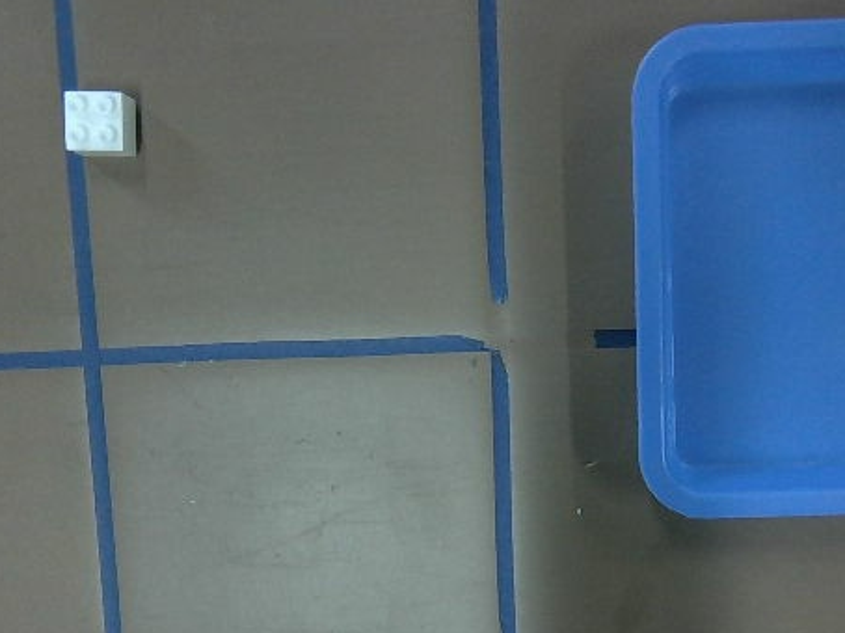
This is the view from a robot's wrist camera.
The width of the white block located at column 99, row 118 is 3.6 centimeters.
